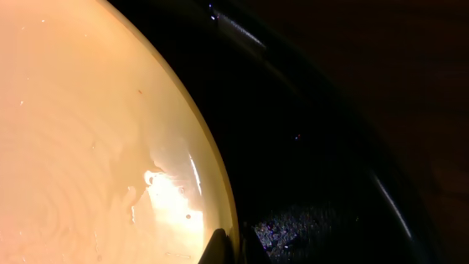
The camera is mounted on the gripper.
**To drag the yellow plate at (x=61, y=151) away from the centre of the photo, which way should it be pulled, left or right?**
left

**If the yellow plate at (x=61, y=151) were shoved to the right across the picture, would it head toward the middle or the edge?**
the middle

